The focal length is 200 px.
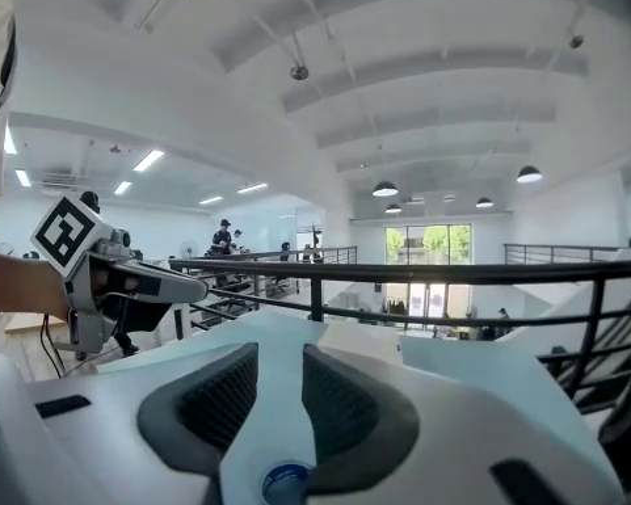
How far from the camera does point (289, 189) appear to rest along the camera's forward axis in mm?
3644

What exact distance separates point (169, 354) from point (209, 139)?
2363 millimetres

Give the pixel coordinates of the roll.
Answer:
(286,488)

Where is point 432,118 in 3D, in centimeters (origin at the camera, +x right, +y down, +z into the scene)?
(252.1, -271.6, 347.2)

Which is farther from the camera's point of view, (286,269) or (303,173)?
(303,173)

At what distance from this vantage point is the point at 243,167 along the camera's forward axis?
2519 mm

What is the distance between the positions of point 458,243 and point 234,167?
270.11 inches

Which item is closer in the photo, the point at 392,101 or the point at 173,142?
the point at 173,142

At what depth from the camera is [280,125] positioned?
330.7cm

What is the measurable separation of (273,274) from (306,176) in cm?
361.3

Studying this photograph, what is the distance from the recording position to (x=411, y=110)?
3.46 m

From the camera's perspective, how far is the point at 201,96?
1757 millimetres

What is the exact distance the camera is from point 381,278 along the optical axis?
87.5cm

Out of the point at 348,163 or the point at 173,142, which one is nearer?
the point at 173,142

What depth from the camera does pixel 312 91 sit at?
2.92m

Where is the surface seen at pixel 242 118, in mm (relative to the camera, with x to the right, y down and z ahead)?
(-1008, -1973, 2429)

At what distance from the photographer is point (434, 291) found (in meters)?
7.15

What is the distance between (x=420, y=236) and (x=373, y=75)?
16.809 ft
